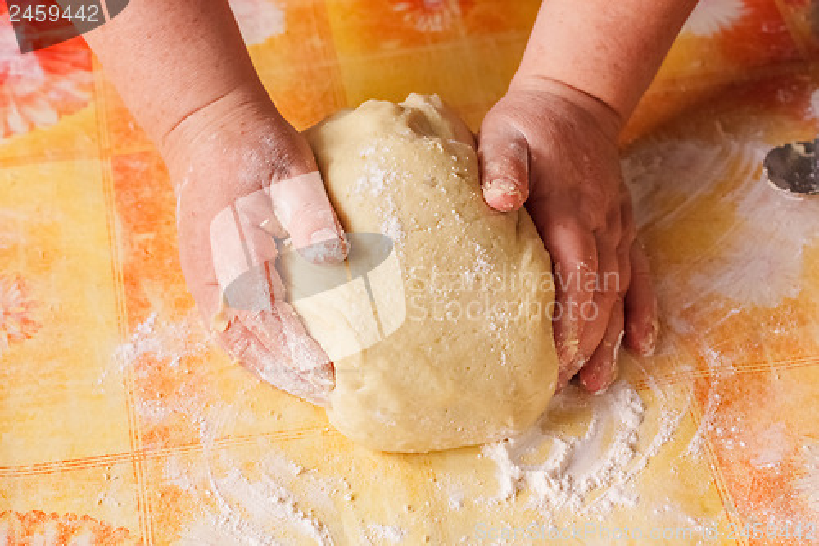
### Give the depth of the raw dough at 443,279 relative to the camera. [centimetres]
It's about 76.7 centimetres away.

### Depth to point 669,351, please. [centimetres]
87.0 centimetres, roughly.

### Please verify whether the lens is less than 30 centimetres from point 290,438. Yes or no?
No

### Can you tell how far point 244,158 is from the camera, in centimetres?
Point 244,158 sits about 78.6 centimetres away.

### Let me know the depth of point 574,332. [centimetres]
That's 80.0 centimetres.

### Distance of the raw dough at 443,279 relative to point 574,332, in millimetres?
Roughly 91 millimetres.

